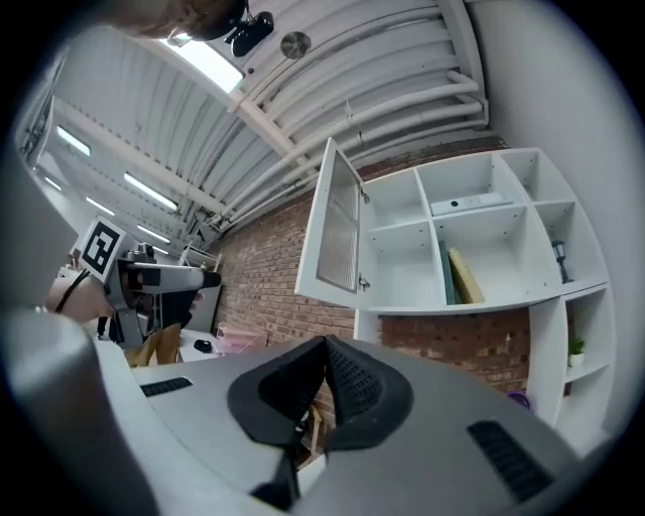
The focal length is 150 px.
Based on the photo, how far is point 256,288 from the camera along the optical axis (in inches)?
62.85

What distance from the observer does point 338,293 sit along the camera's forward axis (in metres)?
0.433

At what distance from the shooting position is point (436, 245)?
45.6 cm

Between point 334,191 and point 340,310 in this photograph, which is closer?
point 334,191

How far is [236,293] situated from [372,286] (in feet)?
6.182

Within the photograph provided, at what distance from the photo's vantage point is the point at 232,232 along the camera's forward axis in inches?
118.43

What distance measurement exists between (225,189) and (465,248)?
3.320 metres

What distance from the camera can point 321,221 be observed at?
1.398 ft

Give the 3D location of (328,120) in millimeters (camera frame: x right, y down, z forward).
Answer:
(31, -1411, 1262)

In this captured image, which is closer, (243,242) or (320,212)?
(320,212)

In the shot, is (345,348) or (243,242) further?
(243,242)

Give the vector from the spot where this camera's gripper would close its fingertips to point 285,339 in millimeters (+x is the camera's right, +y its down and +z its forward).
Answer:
(-304, 597, 993)

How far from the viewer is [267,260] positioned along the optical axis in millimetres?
1671

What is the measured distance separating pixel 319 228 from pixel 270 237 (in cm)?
159.0

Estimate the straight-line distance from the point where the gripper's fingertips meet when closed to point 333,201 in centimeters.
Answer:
45.7

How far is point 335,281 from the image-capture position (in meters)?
0.431

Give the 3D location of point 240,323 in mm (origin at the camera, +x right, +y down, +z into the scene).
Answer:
(-982, 768, 1555)

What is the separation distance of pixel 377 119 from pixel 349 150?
1.222 ft

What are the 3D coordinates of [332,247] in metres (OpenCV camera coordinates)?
(0.021, -0.028, 0.444)

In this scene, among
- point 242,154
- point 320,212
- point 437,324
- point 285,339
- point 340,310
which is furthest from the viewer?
point 242,154

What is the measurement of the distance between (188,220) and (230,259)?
8.797ft

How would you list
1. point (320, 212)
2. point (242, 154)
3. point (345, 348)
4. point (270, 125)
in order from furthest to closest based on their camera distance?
point (242, 154)
point (270, 125)
point (320, 212)
point (345, 348)

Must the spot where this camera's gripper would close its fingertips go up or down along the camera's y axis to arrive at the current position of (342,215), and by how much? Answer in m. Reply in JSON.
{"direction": "up", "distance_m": 0.203}

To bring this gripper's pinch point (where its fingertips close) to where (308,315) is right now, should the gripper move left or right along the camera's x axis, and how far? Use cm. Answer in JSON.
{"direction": "left", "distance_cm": 11.1}

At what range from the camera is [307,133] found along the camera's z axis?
4.678 feet

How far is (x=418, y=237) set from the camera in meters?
0.612

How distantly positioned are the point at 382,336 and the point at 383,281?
296mm
